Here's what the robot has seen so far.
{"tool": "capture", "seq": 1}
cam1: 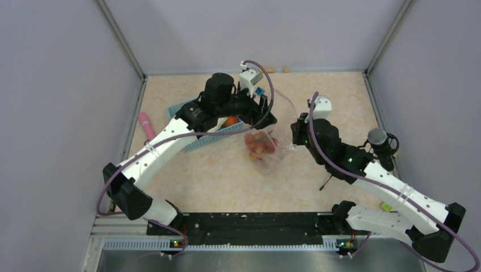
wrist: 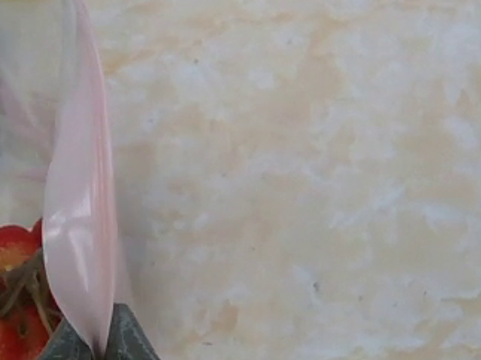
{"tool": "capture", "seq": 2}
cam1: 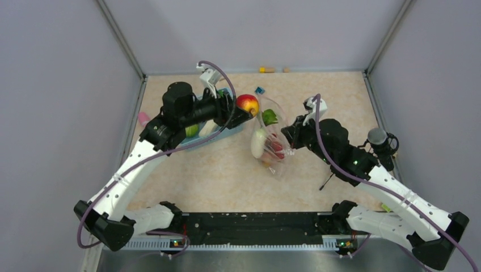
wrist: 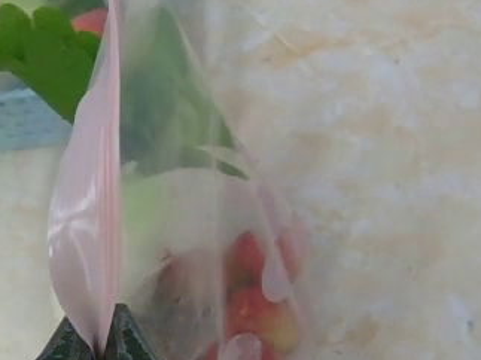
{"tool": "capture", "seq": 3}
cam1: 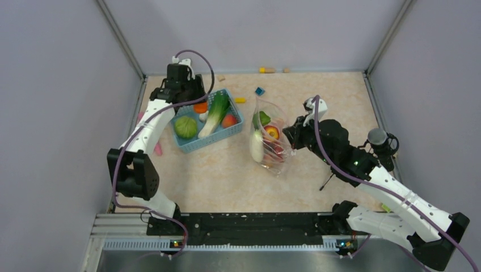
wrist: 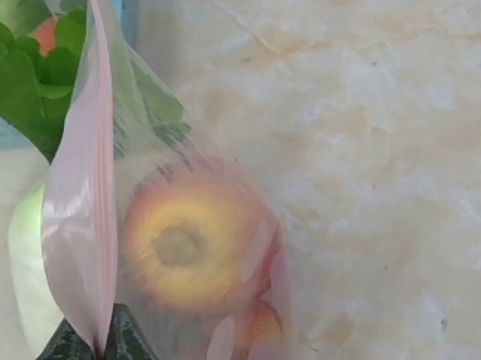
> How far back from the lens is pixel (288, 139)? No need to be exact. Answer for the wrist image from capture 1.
44 cm
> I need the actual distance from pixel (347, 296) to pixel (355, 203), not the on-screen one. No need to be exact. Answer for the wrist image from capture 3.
6 cm
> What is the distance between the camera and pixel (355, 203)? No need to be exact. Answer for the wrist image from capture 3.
43 cm
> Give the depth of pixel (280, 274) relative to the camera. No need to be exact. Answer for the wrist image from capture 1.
40 cm
